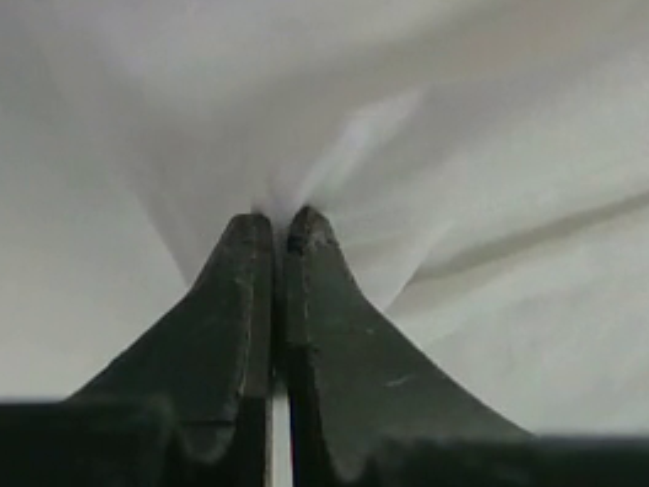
Q: Roughly how far is point (529, 30) from the white shirt seen at (583, 15) in the actual scene (inches)?
A: 0.4 inches
Q: Need depth of point (615, 289) from the camera. (Unit: inches)
A: 8.2 inches
Q: What's the straight distance from point (615, 289) over to point (87, 242) (inches)?
A: 4.4 inches
Q: Estimate the camera's range to the white shirt seen at (583, 15). (Unit: inches)
A: 6.5 inches
Q: the depth at point (529, 30) (inches)?
A: 6.5 inches
Q: Order point (65, 47) and point (384, 281) by distance to the camera: which is closest?
A: point (65, 47)
Q: What is the distance between point (574, 281) and point (465, 318), measured point to point (inches)?
A: 0.9 inches
